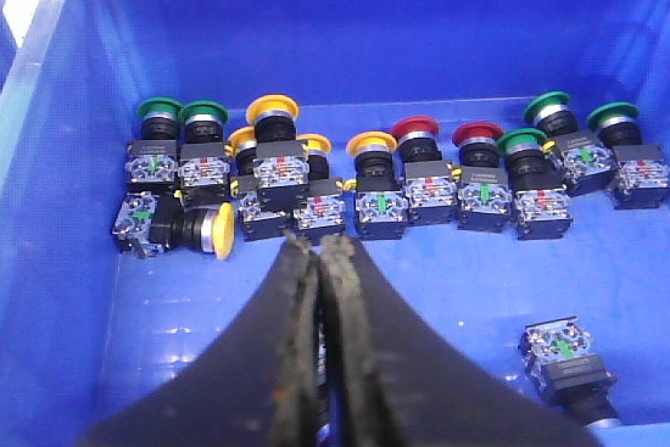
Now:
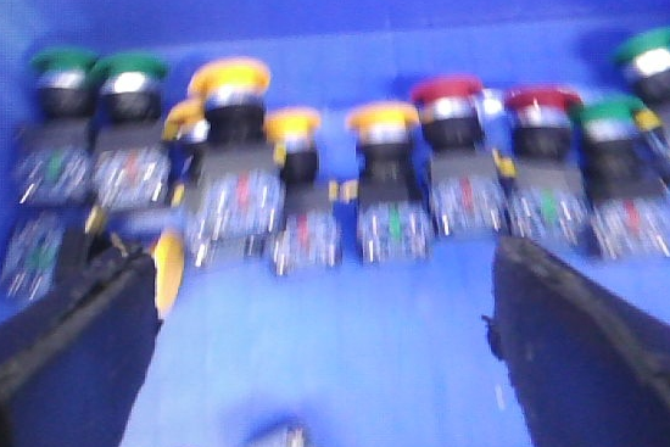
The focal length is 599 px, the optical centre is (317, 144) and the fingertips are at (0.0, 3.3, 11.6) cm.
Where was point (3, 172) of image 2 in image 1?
[119, 167]
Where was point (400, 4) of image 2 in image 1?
[382, 79]
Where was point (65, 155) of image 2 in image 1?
[160, 157]
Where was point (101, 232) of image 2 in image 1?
[182, 205]
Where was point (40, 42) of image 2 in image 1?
[146, 97]
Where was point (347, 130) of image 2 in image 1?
[348, 154]
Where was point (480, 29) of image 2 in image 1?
[437, 103]
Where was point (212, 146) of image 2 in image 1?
[260, 142]
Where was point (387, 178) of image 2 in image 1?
[376, 174]
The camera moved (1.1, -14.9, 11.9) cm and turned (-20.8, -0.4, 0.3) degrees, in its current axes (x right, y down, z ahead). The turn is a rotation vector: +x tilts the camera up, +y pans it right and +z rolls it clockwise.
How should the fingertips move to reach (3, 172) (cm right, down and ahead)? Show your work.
In image 1: (119, 167)
Lens distortion: small
Corrected for the turn = (119, 167) rotated by (20.8, 0.4, -0.3) degrees = (113, -56)
Shift in y = -56 − 172 = -228 px
Pixels from centre = -56 − 144 = -200 px
Depth = (focal length × move down − pixels from centre × move ahead) ÷ shift = (599 × (-14.9) − (-200) × 11.9) ÷ (-228) = (-8925.1 − (-2380)) ÷ (-228) = -6545.1 ÷ (-228) = 28.7 cm
Right of the camera ≈ -14.9 cm
Down from the camera ≈ 1.3 cm
Offset = (right, down, depth) − fingertips = (-14.9, 1.3, 28.7) − (0.0, 3.3, 11.6) = (-14.9, -2.0, 17.1) cm
Between the fingers? no
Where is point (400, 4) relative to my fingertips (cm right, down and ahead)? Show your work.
In image 1: (382, 79)
Lens distortion: small
Corrected for the turn = (382, 79) rotated by (20.8, 0.4, -0.3) degrees = (393, -162)
Shift in y = -162 − 4 = -166 px
Pixels from centre = -162 − 144 = -306 px
Depth = (focal length × move down − pixels from centre × move ahead) ÷ shift = (599 × (-14.9) − (-306) × 11.9) ÷ (-166) = (-8925.1 − (-3641.4)) ÷ (-166) = -5283.7 ÷ (-166) = 31.8 cm
Right of the camera = (x − centre x) × depth ÷ focal length = (400 − 317) × 31.8 ÷ 599 = 4.4 cm
Down from the camera = (y − centre y) × depth ÷ focal length = (4 − 144) × 31.8 ÷ 599 = -7.4 cm
Offset = (right, down, depth) − fingertips = (4.4, -7.4, 31.8) − (0.0, 3.3, 11.6) = (4.4, -10.7, 20.2) cm
Between the fingers? no
